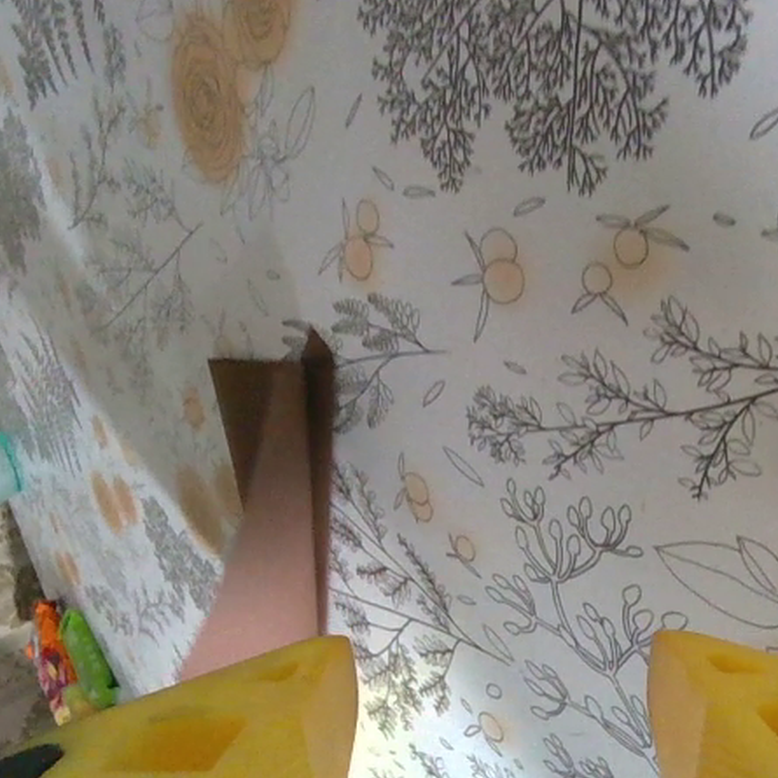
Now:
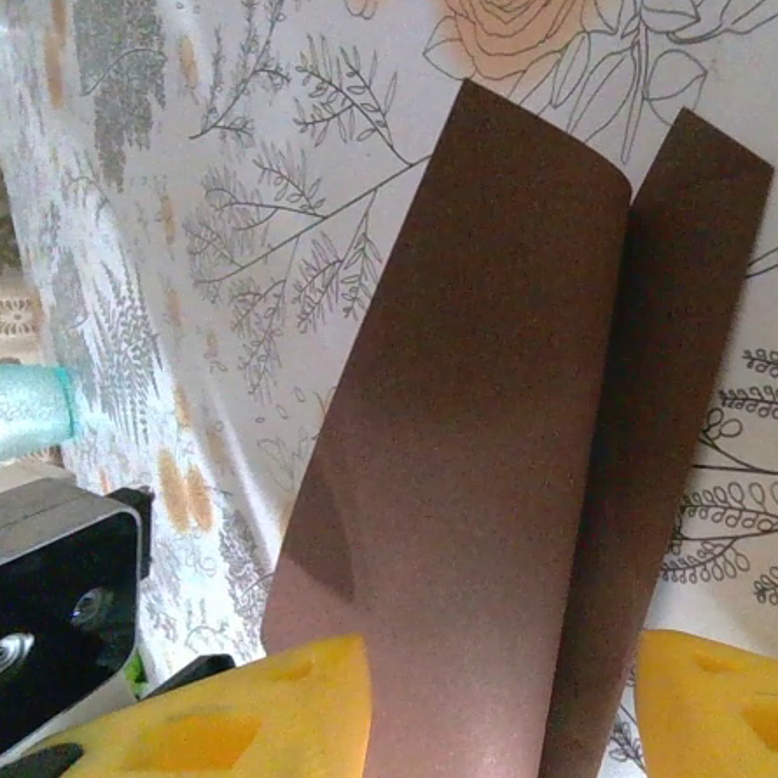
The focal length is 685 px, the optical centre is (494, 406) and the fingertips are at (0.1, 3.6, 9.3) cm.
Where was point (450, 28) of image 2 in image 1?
[191, 155]
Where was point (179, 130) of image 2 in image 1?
[59, 224]
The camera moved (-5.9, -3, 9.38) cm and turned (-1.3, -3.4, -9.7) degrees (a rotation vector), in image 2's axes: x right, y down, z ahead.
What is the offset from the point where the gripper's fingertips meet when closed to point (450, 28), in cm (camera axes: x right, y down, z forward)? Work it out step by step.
Match in image 1: (191, 155)
Lens distortion: small
Without the rotation = (191, 155) rotated by (1.3, 3.4, 9.7) degrees = (282, 99)
Parallax in x = 282 - 450 = -168 px
Pixels from centre = 282 - 494 = -212 px
Depth = (focal length * move right - pixels from centre * move ahead) / parallax = (685 * (-5.9) - (-212) * 9.38) / (-168) = (-4041.5 - (-1988.56)) / (-168) = -2052.94 / (-168) = 12.2 cm
Right of the camera = (x - centre x) * depth / focal length = (450 - 494) * 12.2 / 685 = -0.8 cm
Down from the camera = (y - centre y) * depth / focal length = (28 - 406) * 12.2 / 685 = -6.7 cm
Offset = (right, down, depth) - fingertips = (-0.8, -6.7, 12.2) - (0.1, 3.6, 9.3) = (-0.9, -10.3, 2.9) cm
Would the fingertips close on that exact spot? no
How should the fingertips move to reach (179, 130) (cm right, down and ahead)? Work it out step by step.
Match in image 1: (59, 224)
Lens distortion: small, but the point shifts too little to triangulate reliably
Estimated depth: about 23.3 cm
Right of the camera: about -10.9 cm
Down from the camera: about -9.5 cm
Offset = (right, down, depth) - fingertips = (-10.9, -9.5, 23.3) - (0.1, 3.6, 9.3) = (-11.0, -13.1, 14.0) cm
Would the fingertips close on that exact spot? no
